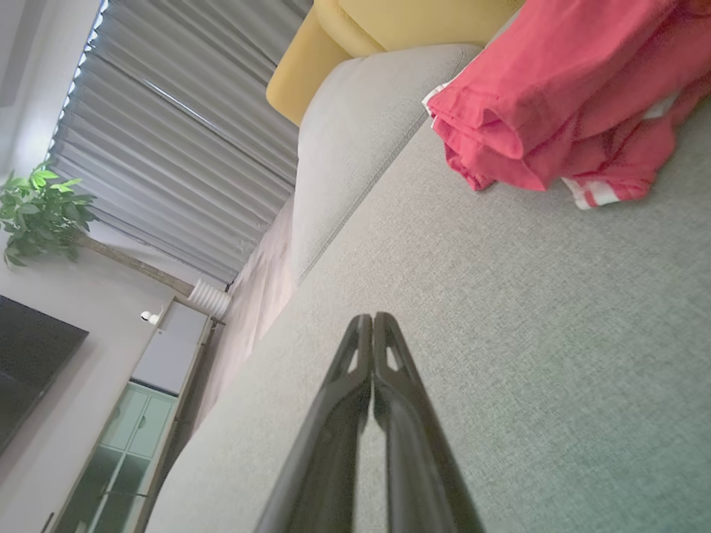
So which is further, pixel (533,349) or pixel (220,437)?
pixel (220,437)
So which is further, pixel (17,47) or pixel (184,220)?
pixel (184,220)
So which is further, pixel (586,143) or pixel (84,306)?
pixel (84,306)
What's the depth to pixel (90,355)? [centimetres] A rough figure will do.
259 cm
Compute the norm of the vector from pixel (17,47) to pixel (220,437). [centimetres] A rough figure will do.
385 cm
